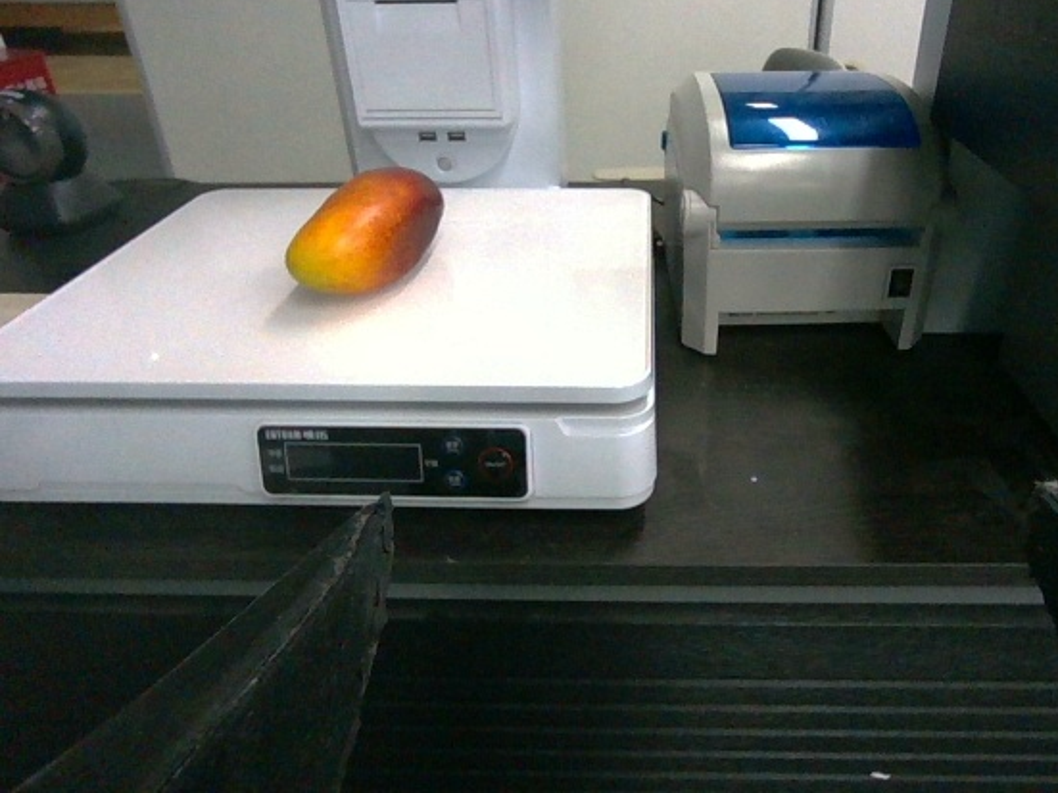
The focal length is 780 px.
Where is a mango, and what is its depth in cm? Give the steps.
Location: (373, 227)
Edges: (330, 195), (406, 271)
Apparent size = sqrt((406 - 330)^2 + (271 - 195)^2) = 107 px
Real size: about 5.8 cm
Distance = focal length * real size / apparent size = 780 * 5.8 / 107 = 42.3 cm
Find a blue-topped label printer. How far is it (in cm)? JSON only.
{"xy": [803, 177], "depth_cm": 49.1}
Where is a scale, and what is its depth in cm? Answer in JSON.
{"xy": [135, 417], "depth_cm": 37.3}
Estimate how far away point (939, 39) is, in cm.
50.0
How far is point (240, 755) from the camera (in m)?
0.066
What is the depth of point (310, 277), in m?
0.414
